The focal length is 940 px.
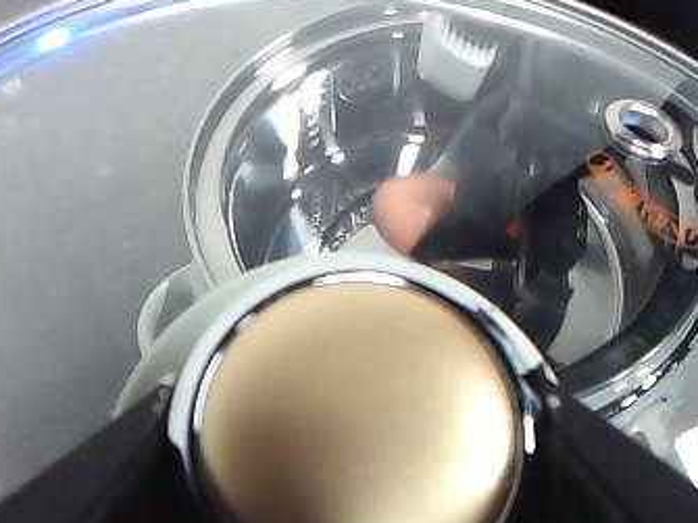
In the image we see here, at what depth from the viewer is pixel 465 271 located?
0.252m

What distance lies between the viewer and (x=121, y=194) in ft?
1.435

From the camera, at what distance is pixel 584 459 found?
103 mm

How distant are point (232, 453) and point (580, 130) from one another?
151mm

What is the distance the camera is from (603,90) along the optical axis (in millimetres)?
218

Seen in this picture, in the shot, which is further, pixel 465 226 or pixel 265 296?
pixel 465 226

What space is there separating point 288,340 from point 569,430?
1.34 inches

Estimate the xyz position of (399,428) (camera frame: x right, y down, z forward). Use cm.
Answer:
(0.6, 1.9, 10.6)

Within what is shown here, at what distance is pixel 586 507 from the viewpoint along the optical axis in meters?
0.100

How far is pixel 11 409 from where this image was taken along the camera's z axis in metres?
0.508

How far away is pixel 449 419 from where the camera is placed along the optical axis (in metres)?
0.107

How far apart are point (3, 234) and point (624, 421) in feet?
1.168

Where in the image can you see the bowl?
(298, 132)

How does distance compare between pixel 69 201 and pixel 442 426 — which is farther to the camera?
pixel 69 201

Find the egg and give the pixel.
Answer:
[411, 209]

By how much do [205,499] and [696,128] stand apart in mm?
153

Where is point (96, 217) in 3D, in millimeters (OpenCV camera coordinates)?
(-131, -23, 491)

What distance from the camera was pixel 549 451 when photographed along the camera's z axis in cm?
11.1

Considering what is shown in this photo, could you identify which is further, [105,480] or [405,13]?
[405,13]
